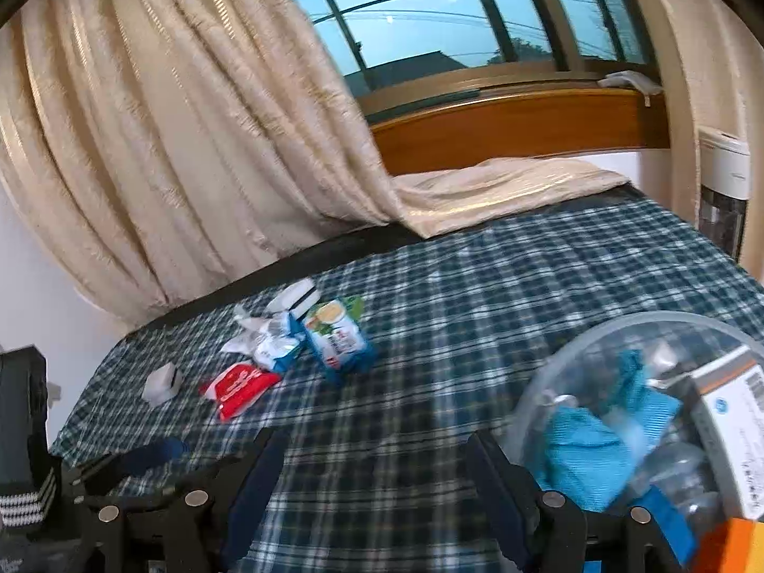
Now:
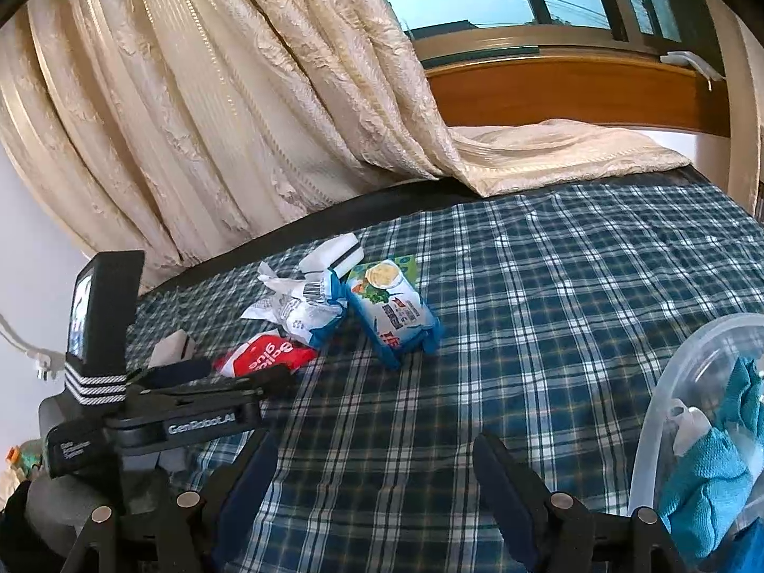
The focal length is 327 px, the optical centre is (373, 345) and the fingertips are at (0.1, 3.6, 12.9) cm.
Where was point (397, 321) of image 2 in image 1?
[338, 348]
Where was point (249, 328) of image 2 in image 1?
[227, 360]
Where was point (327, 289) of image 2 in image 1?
[286, 326]
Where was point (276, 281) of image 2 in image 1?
[248, 320]
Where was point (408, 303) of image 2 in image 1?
[347, 334]
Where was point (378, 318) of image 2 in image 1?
[324, 347]
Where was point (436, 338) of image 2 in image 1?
[370, 360]
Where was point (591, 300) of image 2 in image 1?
[502, 320]
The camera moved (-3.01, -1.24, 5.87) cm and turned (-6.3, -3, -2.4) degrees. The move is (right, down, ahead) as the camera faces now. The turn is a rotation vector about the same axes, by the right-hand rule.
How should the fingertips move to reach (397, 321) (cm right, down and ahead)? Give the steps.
Match in image 1: (338, 348)
Lens distortion: small
With the camera's turn undone = (338, 348) rotated by (6.3, 3, 2.4) degrees = (356, 311)
Parallax in x = 356 - 397 = -41 px
Pixels from centre = 356 - 373 = -17 px
Depth = (focal length * move right - pixels from centre * move ahead) / parallax = (327 * (-3.01) - (-17) * 5.87) / (-41) = (-984.27 - (-99.79)) / (-41) = -884.48 / (-41) = 21.6 cm
Right of the camera = (x - centre x) * depth / focal length = (397 - 373) * 21.6 / 327 = 1.6 cm
Down from the camera = (y - centre y) * depth / focal length = (321 - 345) * 21.6 / 327 = -1.6 cm
From the fingertips = (right, down, depth) - fingertips = (1.6, -1.6, 21.6) - (0.1, 3.6, 12.9) = (1.5, -5.2, 8.7) cm
Between the fingers? no
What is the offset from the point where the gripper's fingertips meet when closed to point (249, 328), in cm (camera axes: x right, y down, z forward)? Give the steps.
Match in image 1: (227, 360)
Lens distortion: too large to triangulate
Estimated depth: about 32.3 cm
Right of the camera: about -12.9 cm
Down from the camera: about -1.9 cm
From the fingertips = (right, down, depth) - fingertips = (-12.9, -1.9, 32.3) - (0.1, 3.6, 12.9) = (-13.0, -5.5, 19.4) cm
Between the fingers? no
